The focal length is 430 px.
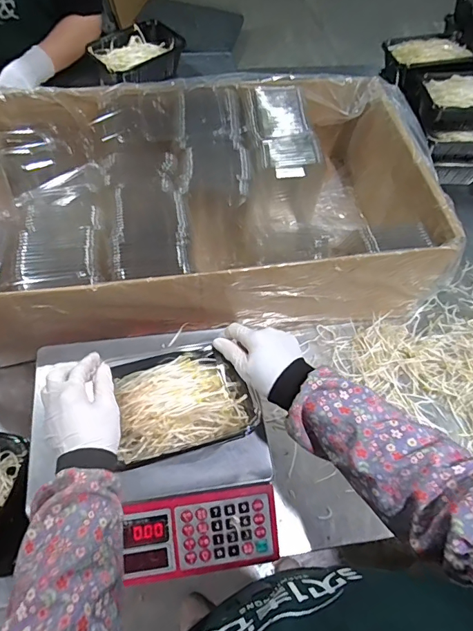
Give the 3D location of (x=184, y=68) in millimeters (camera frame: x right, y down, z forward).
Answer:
(-113, -538, 943)

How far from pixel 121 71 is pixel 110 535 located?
80.3 cm

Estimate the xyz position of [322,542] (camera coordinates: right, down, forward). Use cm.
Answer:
(11.8, 31.0, 59.5)

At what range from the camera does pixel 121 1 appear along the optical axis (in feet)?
7.420

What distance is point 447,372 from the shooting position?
0.736m

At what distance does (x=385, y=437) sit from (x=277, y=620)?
19.5 centimetres

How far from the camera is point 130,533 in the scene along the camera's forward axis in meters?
0.530

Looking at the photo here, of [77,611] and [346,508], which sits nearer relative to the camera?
[77,611]

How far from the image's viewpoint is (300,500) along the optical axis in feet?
2.052

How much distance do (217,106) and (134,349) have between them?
438 mm

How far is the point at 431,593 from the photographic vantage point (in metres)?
0.315

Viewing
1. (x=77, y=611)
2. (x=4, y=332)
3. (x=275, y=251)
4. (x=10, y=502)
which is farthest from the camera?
(x=275, y=251)

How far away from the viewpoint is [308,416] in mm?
480

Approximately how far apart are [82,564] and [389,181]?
731 millimetres

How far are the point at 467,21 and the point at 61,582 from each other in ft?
4.137

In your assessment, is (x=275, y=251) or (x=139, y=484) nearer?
(x=139, y=484)

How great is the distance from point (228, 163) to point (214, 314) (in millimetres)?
273

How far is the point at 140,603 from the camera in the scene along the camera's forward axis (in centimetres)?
119.3

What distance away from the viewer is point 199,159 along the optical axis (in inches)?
30.20

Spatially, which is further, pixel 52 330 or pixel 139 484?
pixel 52 330

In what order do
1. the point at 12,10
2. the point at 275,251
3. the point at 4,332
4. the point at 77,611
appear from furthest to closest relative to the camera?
the point at 12,10 > the point at 275,251 > the point at 4,332 > the point at 77,611

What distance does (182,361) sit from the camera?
1.754 ft

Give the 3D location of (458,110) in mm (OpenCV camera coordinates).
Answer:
(425, -392, 832)
